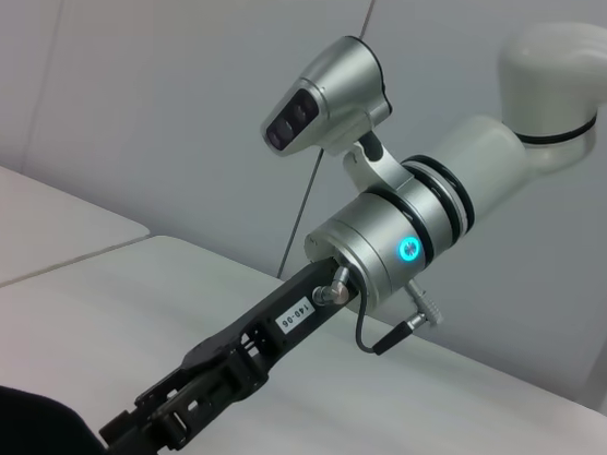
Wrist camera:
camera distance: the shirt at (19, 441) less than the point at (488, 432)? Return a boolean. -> true
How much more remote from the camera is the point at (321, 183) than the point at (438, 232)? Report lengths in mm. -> From the viewpoint, the point at (321, 183) is farther than the point at (438, 232) by approximately 405 mm.
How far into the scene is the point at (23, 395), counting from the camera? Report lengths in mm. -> In camera coordinates, the point at (23, 395) has a depth of 391 mm.
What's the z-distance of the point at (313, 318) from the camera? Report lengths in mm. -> From the viewpoint of this photo, the point at (313, 318) is 391 mm away.
